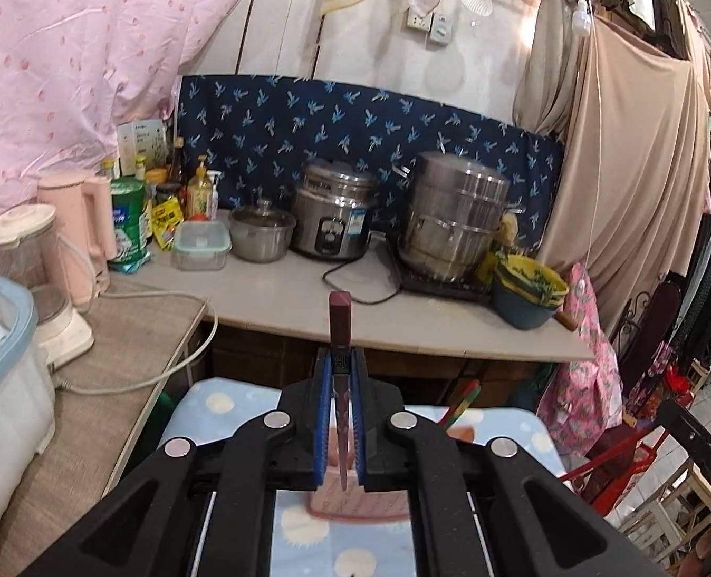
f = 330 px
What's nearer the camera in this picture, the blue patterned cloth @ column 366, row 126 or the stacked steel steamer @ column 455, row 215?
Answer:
stacked steel steamer
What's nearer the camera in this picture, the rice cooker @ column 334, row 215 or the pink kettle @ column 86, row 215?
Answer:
pink kettle
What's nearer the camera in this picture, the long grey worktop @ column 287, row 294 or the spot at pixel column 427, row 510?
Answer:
spot at pixel column 427, row 510
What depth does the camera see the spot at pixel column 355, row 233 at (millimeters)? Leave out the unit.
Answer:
895
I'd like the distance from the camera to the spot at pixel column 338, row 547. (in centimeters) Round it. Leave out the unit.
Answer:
31
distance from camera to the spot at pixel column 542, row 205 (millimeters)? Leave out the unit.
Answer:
1036
